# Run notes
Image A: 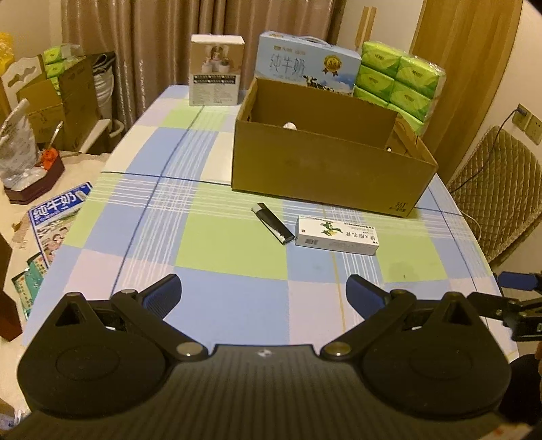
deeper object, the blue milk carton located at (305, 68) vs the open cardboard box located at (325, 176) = The blue milk carton.
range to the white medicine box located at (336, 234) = 35.2 cm.
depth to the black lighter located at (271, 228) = 37.0 cm.
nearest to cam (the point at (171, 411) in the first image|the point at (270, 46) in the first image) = The point at (171, 411) in the first image.
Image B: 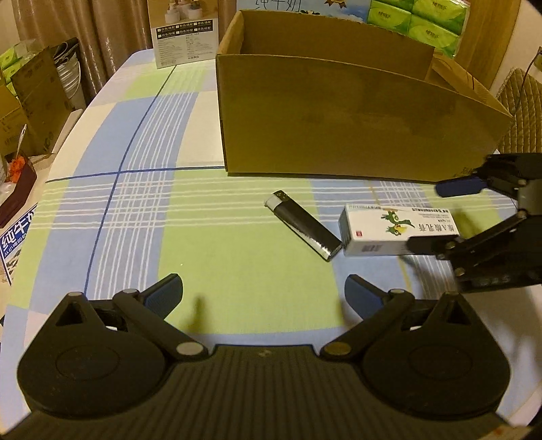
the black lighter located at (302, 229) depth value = 22.0 cm.
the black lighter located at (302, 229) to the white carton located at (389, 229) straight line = 7.7 cm.
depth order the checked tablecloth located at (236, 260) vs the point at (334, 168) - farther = The point at (334, 168).
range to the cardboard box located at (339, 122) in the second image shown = 20.3 cm.
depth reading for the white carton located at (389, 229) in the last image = 19.9 cm.
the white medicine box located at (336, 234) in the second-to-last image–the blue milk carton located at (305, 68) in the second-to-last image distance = 47.6 cm.
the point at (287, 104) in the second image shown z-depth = 19.0 cm.
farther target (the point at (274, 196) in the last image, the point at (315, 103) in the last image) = The point at (274, 196) in the last image.
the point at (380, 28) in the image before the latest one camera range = 73.6 cm.
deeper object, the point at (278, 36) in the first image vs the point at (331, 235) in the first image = The point at (278, 36) in the first image.
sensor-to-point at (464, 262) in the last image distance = 13.3 cm.
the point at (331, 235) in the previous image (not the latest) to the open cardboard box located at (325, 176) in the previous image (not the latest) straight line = 9.6 cm.
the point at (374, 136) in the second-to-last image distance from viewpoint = 53.7 cm.
